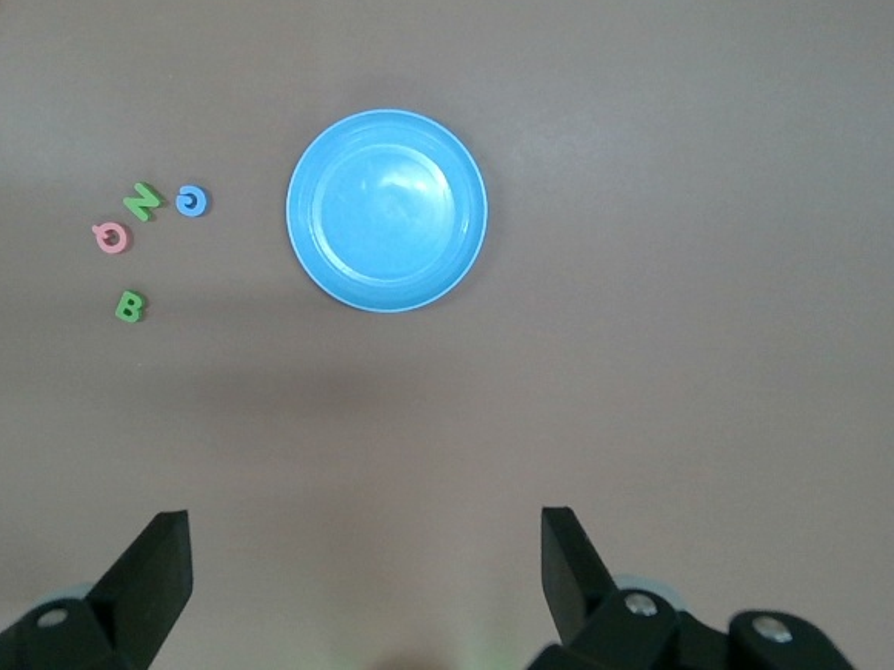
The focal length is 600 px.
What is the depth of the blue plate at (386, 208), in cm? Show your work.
Actual span ≈ 19.9 cm
Edges: (386, 110), (386, 313)
Apparent span = 313 - 110 = 203 px
Distance from the camera = focal length * actual span / apparent span = 600 * 19.9 / 203 = 58.8 cm
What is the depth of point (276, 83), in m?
0.60
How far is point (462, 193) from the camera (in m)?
0.60
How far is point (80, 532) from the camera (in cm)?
67.8
